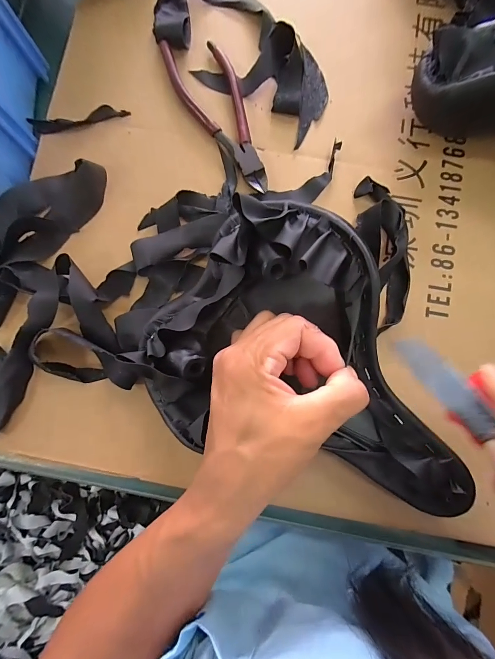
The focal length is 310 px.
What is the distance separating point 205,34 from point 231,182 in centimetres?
15.4

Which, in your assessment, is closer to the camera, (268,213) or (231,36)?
(268,213)

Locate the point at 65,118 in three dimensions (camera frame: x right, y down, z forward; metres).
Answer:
(-0.165, -0.190, 0.290)

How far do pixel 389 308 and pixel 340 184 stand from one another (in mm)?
119

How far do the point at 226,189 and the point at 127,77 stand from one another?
151 millimetres

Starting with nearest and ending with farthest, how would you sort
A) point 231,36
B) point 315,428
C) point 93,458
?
point 315,428 < point 93,458 < point 231,36

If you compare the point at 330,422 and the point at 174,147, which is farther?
the point at 174,147

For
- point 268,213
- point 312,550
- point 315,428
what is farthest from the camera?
point 312,550

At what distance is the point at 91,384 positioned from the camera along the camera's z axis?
0.835 ft

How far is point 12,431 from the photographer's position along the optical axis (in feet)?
0.82

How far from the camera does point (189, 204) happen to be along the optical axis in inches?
10.58

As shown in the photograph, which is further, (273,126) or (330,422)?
(273,126)

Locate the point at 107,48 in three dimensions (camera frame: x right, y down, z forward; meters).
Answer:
(-0.134, -0.268, 0.309)

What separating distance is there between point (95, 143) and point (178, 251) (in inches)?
5.13

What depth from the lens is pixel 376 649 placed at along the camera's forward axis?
0.16 metres

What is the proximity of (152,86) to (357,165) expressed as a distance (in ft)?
0.67

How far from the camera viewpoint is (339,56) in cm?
30.4

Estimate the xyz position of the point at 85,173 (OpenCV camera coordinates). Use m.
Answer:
(-0.133, -0.128, 0.263)

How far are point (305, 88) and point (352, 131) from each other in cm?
6.0

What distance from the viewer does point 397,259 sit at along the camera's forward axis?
0.26 metres

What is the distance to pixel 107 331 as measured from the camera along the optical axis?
25.1 cm

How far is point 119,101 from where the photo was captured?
296mm

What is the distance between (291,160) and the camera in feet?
0.94
